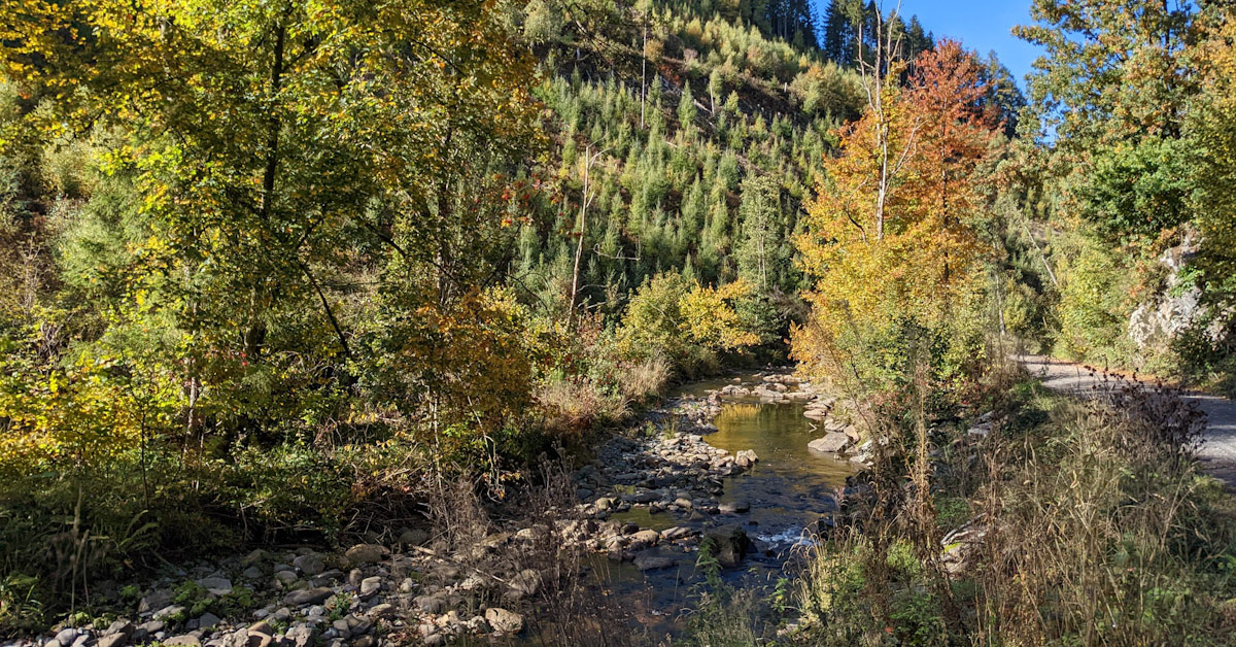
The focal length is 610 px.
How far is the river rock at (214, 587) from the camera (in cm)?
556.2
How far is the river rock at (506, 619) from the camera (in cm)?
543.0
